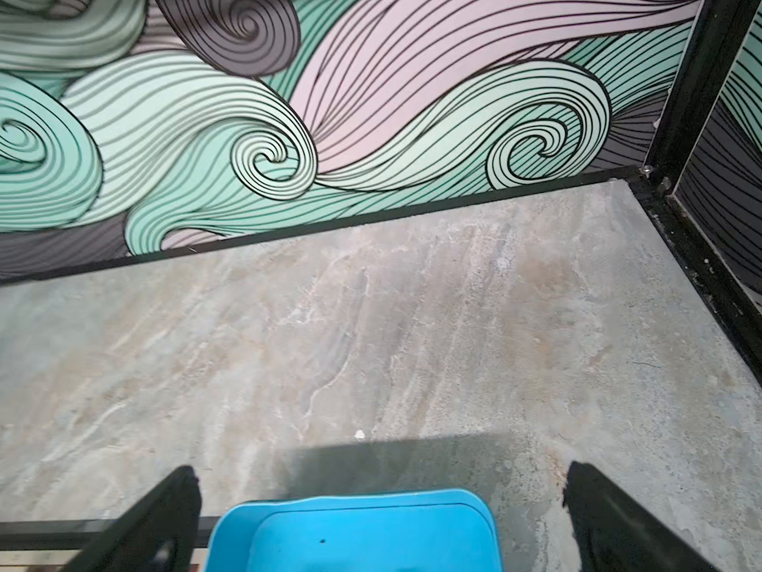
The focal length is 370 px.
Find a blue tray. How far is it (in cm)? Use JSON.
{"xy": [316, 551], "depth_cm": 27.5}
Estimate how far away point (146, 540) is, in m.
0.074
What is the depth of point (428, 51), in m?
0.393
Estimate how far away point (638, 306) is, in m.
0.342
